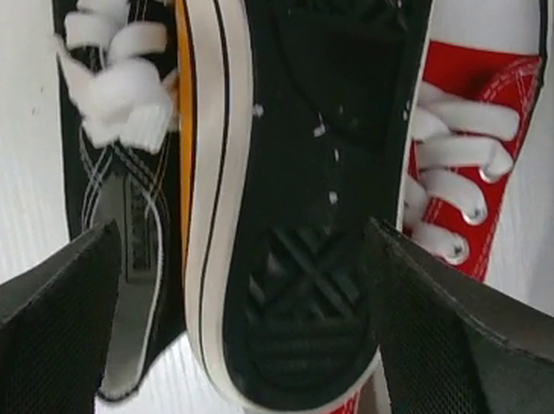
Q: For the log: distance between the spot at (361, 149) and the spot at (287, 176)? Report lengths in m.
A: 0.03 m
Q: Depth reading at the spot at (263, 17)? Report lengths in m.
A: 0.16 m
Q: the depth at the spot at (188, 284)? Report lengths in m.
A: 0.19 m
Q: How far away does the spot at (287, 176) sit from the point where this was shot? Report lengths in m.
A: 0.17 m
